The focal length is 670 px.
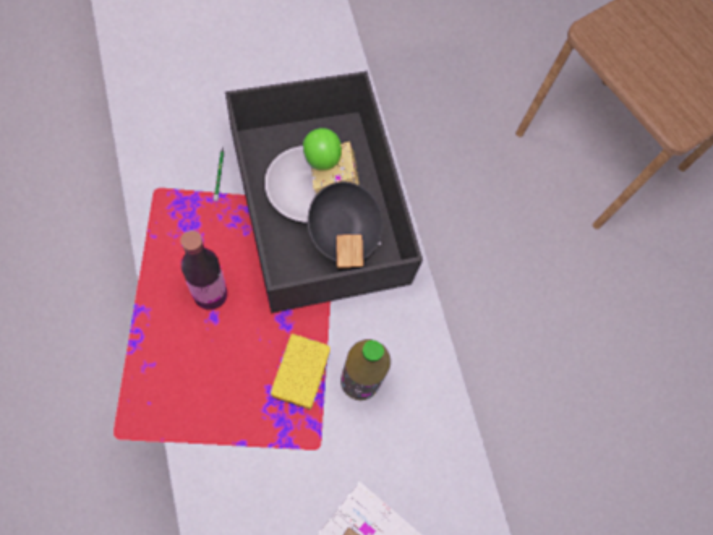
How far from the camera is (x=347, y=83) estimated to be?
4.105ft

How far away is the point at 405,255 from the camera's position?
119.3cm

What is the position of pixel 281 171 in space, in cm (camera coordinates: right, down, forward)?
(-14.0, -17.9, 126.0)

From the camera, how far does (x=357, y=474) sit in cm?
108.8

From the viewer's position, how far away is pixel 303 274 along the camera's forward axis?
120.8cm

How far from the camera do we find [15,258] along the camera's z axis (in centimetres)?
185.1

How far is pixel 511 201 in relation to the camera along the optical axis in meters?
2.054

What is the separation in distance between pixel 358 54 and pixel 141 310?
0.679 metres

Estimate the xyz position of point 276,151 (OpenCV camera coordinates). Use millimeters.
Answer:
(-153, -221, 1297)

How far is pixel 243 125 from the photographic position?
1294mm

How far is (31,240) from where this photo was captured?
6.149 feet

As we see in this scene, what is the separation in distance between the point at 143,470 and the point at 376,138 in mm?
1036

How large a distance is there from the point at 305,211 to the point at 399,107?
39.61 inches

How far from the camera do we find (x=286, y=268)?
1.209 meters

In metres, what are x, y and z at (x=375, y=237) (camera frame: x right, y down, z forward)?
(0.034, -0.054, 1.205)

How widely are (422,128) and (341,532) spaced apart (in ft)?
4.613
